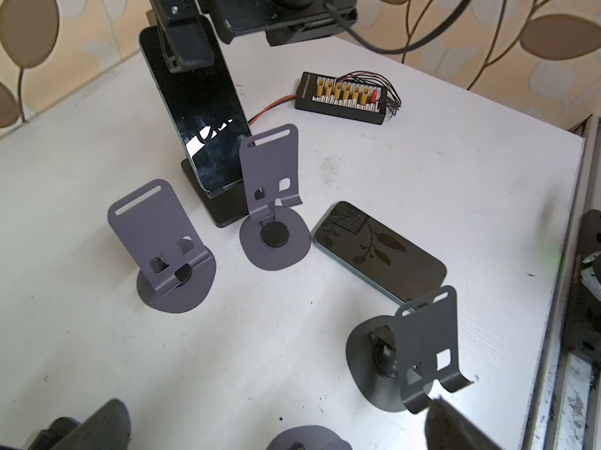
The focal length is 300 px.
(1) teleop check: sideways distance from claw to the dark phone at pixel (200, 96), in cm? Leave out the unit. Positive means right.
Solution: -7.5
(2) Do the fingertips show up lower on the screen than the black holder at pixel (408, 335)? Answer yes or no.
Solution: yes
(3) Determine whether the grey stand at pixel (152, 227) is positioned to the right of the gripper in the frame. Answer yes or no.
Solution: no
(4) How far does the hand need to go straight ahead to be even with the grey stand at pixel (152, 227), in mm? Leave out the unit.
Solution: 174
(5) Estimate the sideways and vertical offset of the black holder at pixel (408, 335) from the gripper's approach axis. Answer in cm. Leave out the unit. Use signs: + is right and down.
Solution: 9.6, 6.6
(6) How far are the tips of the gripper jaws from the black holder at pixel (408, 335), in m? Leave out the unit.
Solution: 0.157
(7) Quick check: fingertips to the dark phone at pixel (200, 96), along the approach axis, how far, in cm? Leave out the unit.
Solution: 25.9
